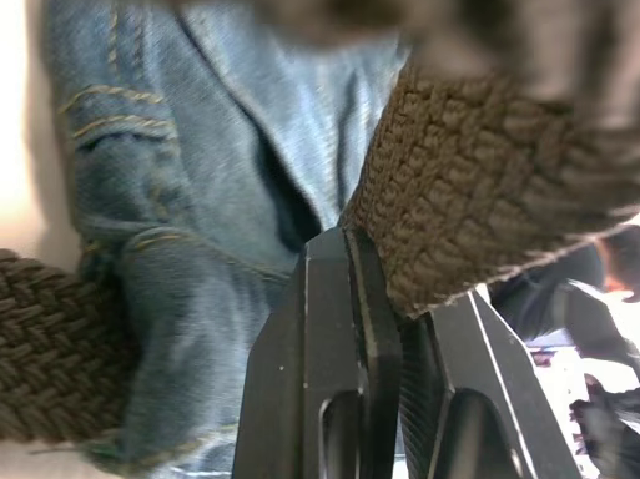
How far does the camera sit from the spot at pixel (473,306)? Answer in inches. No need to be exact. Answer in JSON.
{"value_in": 3}
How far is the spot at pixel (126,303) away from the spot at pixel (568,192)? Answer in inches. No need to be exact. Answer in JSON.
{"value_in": 4}
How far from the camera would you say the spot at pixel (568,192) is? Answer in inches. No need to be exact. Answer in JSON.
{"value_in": 2}
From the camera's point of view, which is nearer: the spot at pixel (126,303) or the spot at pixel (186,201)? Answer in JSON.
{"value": "spot at pixel (126,303)"}
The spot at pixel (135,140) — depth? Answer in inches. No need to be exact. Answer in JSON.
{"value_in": 5}
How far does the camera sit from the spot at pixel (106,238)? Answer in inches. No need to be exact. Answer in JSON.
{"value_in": 5}
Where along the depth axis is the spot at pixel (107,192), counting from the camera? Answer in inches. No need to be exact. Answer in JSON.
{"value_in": 5}
